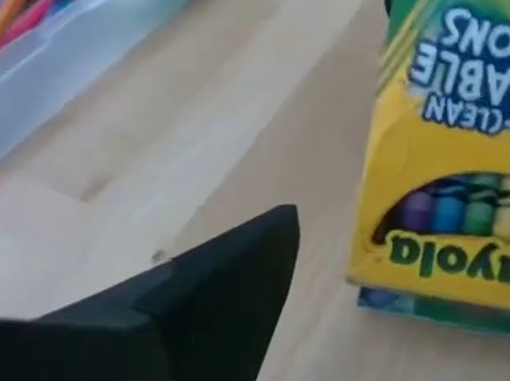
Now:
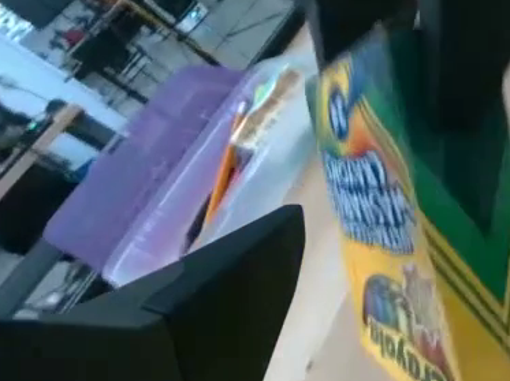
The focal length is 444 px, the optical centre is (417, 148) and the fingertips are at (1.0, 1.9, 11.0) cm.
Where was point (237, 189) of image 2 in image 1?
[67, 16]
